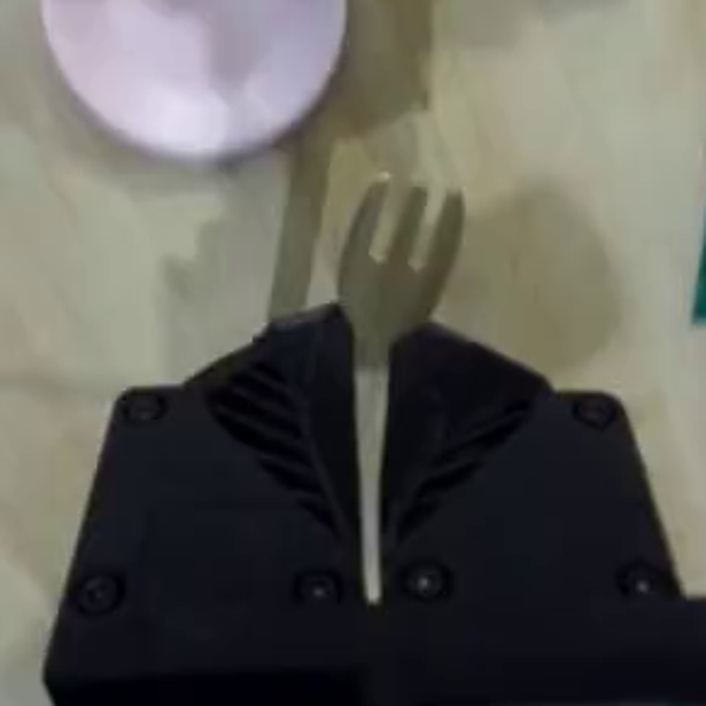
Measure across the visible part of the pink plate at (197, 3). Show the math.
Real size ≈ 8.0 cm
Edges: (42, 9), (345, 9)
Size in pixels = 345 - 42 = 303 px
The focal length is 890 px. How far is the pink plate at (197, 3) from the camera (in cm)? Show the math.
Depth = focal length * real size / size in pixels = 890 * 8.0 / 303 = 23.5 cm
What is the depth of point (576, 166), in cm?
28.8
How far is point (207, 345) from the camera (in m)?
0.287
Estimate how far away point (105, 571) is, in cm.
12.8
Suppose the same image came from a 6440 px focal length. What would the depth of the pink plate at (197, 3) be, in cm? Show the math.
Depth = focal length * real size / size in pixels = 6440 * 8.0 / 303 = 170.0 cm
